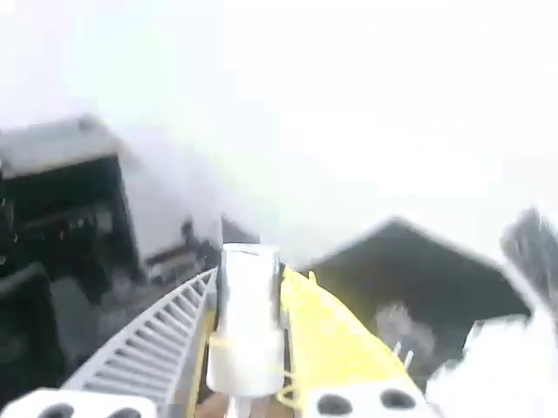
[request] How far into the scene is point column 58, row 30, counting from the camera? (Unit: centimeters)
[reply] 131 cm
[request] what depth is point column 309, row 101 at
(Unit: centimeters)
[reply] 84 cm
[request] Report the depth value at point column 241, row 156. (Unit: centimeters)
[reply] 105 cm
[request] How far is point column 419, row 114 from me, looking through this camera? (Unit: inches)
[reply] 27 in
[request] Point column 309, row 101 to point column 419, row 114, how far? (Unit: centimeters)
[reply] 24 cm
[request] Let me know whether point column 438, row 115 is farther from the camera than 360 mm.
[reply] yes
